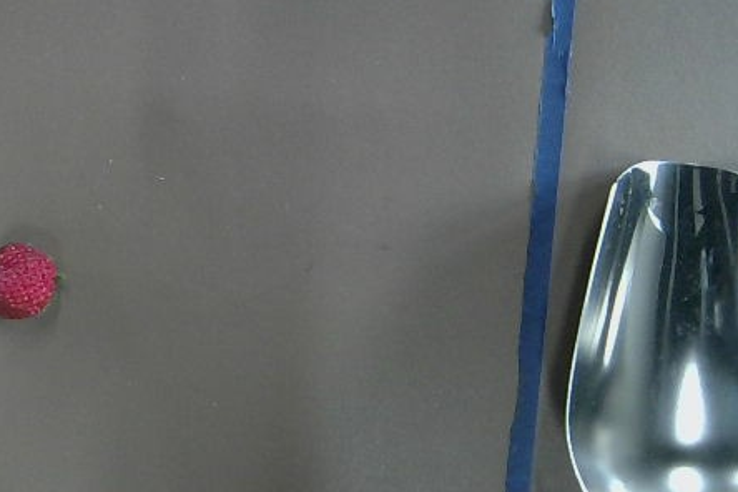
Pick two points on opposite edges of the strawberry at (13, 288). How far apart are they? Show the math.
Real span: about 3.0 cm
Opposite edges: (0, 316), (34, 247)
Span in the image = sqrt((34 - 0)^2 + (316 - 247)^2) = 77 px
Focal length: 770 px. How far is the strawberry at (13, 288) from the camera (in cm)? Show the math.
Depth = focal length * real span / span in the image = 770 * 3.0 / 77 = 30.0 cm
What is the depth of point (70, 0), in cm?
32.6
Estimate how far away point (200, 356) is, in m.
0.32
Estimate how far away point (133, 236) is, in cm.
32.5
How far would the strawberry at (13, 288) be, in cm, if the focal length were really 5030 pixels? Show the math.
Depth = focal length * real span / span in the image = 5030 * 3.0 / 77 = 196.0 cm
